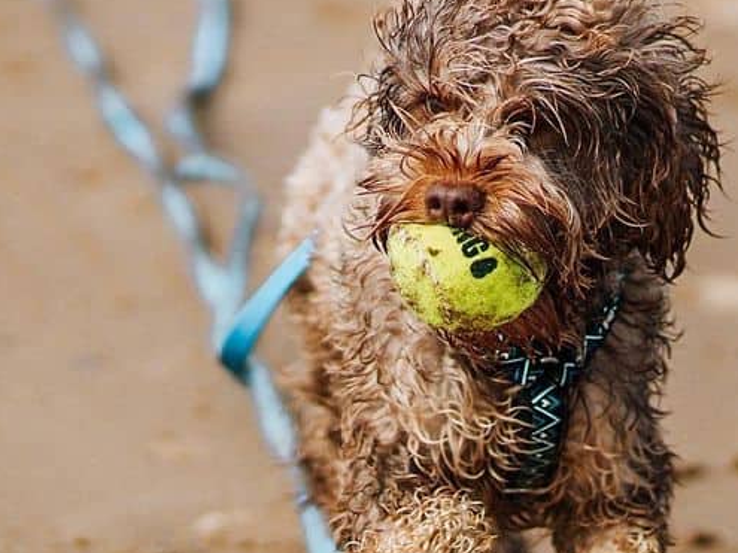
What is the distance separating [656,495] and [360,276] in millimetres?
780

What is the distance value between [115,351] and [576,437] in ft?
9.20

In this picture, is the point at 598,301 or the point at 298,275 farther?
the point at 298,275

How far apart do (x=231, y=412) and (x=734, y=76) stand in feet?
11.0

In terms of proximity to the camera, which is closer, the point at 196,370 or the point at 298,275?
the point at 298,275

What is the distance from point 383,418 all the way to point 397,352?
0.14 m

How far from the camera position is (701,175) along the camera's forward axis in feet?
12.2

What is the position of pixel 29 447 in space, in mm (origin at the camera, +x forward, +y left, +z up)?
(5783, 1039, -524)

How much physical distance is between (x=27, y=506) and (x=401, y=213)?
2.41m

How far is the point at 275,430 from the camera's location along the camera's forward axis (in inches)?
201

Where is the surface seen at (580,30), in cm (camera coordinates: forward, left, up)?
(356, -40, 47)

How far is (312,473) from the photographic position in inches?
182

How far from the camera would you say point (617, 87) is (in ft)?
11.6

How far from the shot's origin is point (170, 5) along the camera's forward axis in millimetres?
8918

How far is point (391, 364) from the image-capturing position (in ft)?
12.6

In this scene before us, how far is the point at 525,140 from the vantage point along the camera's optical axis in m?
3.48

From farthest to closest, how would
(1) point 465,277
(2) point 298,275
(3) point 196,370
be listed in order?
(3) point 196,370 → (2) point 298,275 → (1) point 465,277

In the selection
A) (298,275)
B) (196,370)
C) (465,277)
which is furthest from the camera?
(196,370)

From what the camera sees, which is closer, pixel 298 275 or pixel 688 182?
pixel 688 182

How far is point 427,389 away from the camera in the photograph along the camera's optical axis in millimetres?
3799

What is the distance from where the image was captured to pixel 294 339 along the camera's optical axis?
4.97 meters

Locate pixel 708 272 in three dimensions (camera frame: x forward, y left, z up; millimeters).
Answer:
(6938, -1260, 17)

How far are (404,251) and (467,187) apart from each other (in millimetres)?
164
